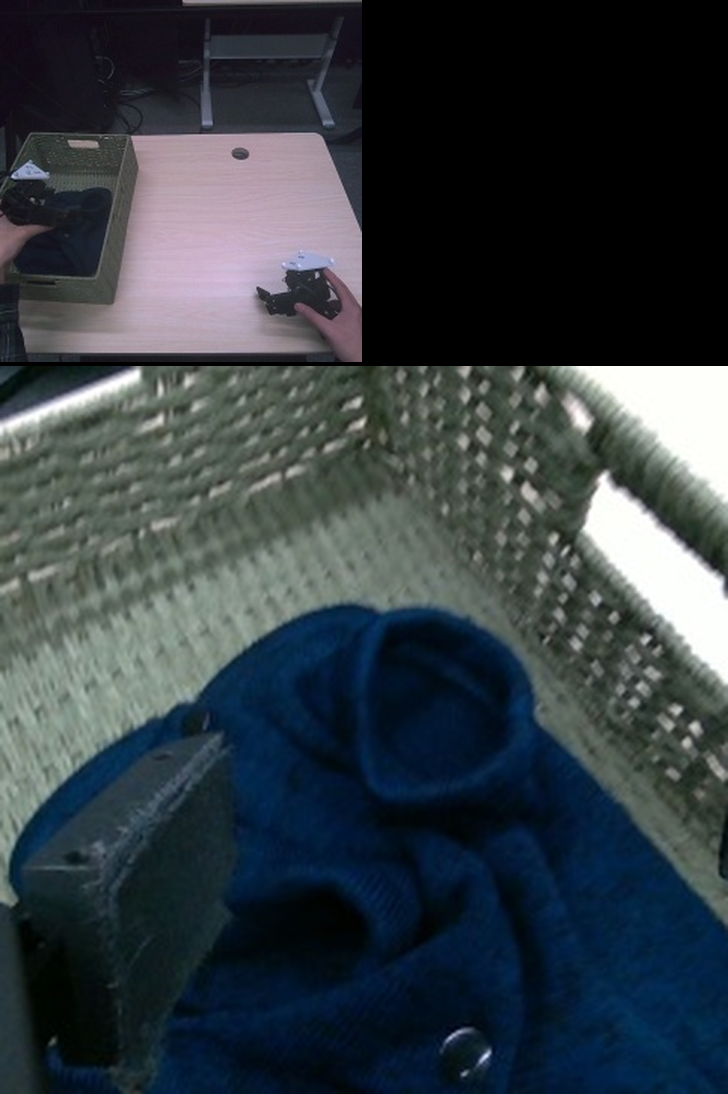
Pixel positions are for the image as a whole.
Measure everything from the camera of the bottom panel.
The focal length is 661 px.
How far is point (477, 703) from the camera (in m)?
0.203
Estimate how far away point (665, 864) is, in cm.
20.2
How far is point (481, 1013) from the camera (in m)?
0.158
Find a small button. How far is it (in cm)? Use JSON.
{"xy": [465, 1053], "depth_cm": 15.4}
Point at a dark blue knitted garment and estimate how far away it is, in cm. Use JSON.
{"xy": [447, 882], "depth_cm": 17.2}
